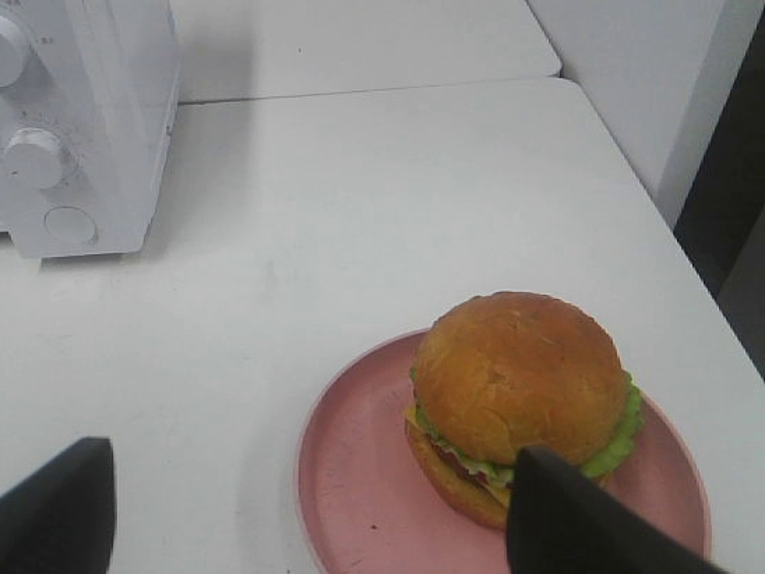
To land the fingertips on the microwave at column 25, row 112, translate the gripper 6.8 in left, 1.2 in up and 13.8 in forward.
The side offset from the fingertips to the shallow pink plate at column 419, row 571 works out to 2.1 in right.
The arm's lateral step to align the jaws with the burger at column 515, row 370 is 3.7 in right.
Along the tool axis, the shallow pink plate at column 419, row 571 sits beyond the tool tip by 7.2 in.
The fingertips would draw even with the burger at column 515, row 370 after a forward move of 7.4 in.
